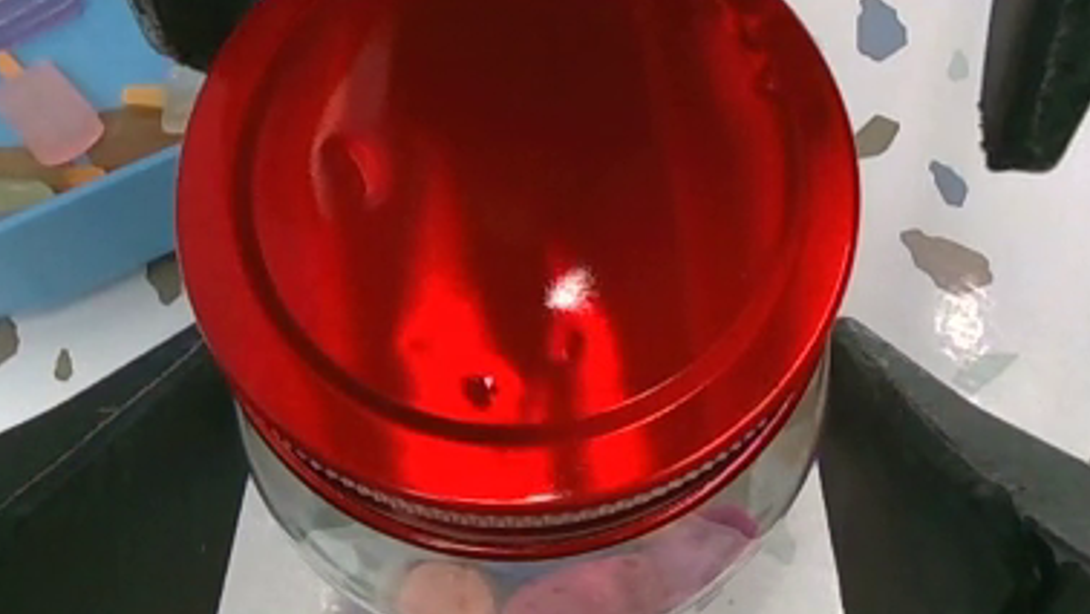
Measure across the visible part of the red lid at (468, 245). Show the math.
Real size ≈ 6.0 cm
Opposite edges: (225, 367), (826, 67)
Apparent size = sqrt((826 - 225)^2 + (367 - 67)^2) = 672 px
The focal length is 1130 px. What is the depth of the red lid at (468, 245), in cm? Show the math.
Distance from the camera = focal length * real size / apparent size = 1130 * 6.0 / 672 = 10.1 cm
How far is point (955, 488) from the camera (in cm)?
9.0
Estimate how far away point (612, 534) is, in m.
0.097
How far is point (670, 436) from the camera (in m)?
0.090
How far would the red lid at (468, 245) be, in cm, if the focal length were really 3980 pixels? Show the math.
Distance from the camera = focal length * real size / apparent size = 3980 * 6.0 / 672 = 35.5 cm
